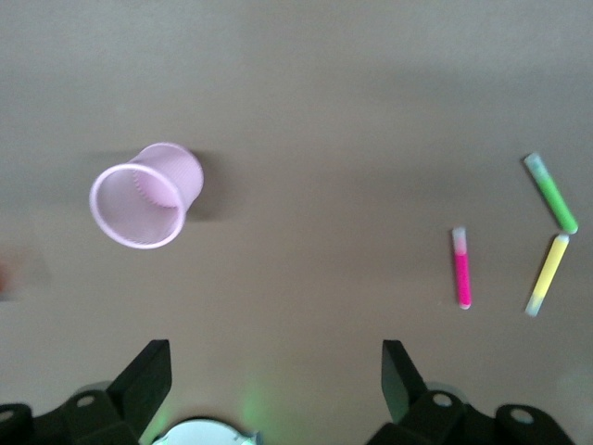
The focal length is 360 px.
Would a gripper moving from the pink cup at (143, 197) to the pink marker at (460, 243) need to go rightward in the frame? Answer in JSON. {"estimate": "yes"}
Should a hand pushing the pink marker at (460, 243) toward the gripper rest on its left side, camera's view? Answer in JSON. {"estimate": "no"}
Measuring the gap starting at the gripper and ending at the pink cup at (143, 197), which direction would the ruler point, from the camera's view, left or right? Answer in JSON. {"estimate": "left"}
